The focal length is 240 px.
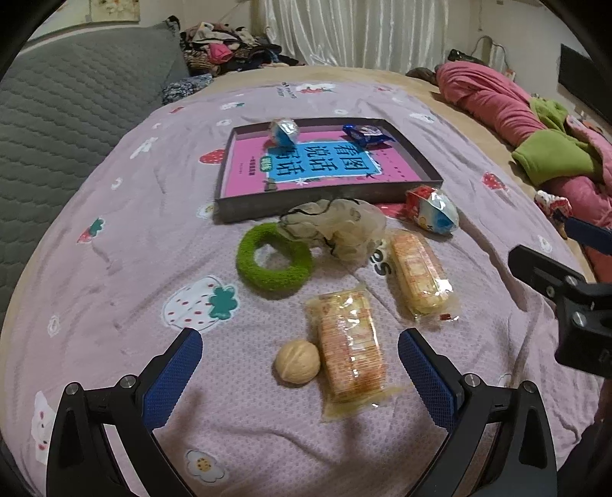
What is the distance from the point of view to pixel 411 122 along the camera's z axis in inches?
18.03

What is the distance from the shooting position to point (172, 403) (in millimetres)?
72

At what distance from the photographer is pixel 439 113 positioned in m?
0.57

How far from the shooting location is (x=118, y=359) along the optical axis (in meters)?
0.16

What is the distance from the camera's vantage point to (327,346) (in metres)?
0.15

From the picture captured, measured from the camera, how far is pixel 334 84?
27.10 inches

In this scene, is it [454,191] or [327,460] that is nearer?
[327,460]

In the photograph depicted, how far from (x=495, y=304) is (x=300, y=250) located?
0.21 metres

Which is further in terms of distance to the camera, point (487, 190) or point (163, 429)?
point (487, 190)

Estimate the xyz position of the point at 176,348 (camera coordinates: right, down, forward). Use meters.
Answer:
(-0.054, 0.037, 0.086)

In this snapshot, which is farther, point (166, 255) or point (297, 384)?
point (166, 255)

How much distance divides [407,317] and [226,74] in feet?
5.80

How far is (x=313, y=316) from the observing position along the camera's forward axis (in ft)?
0.62

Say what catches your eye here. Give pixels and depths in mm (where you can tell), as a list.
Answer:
- bed [114,236]: 253 mm
- toy egg capsule [434,214]: 223 mm
- green fuzzy ring [273,261]
- wrapped cracker pack [350,350]: 148 mm
- beige mesh scrunchie [336,229]
- blue snack wrapper [366,135]: 354 mm

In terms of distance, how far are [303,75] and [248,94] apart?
48.1 cm

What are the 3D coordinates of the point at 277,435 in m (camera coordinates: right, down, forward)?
(-0.017, 0.120, 0.131)

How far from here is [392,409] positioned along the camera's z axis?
0.445ft

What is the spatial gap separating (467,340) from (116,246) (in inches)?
16.13
